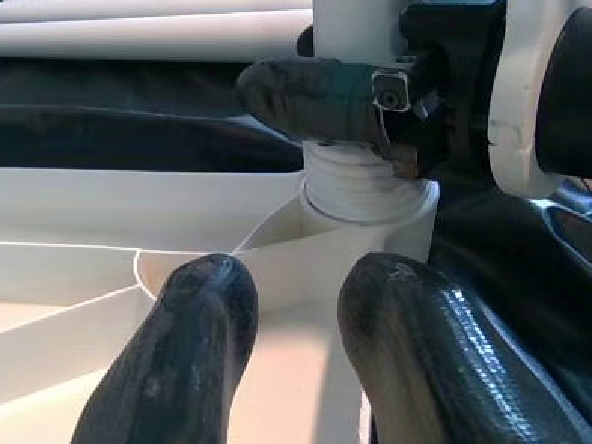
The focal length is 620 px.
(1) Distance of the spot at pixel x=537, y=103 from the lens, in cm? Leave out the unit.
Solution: 17.3
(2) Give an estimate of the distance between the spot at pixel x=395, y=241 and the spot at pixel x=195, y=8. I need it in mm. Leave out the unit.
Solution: 272
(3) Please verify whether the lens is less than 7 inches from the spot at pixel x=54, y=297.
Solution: no
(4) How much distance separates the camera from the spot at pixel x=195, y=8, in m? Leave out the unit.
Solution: 0.428
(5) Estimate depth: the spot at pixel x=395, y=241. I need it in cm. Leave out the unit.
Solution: 23.6
